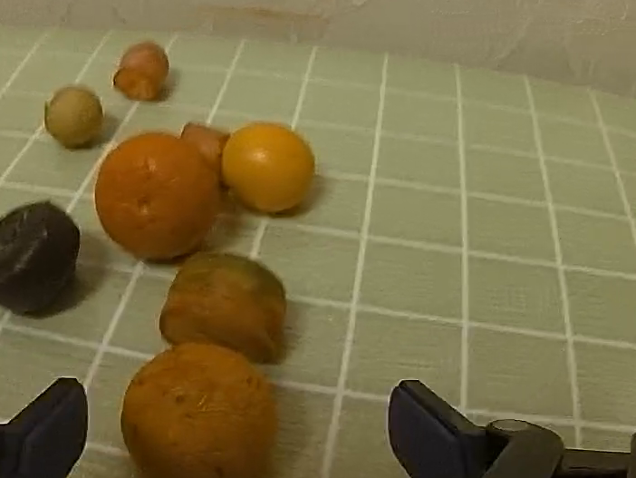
Prompt: How much jaw opening does the small orange at <266, 165> require?
Response: 3.3 centimeters

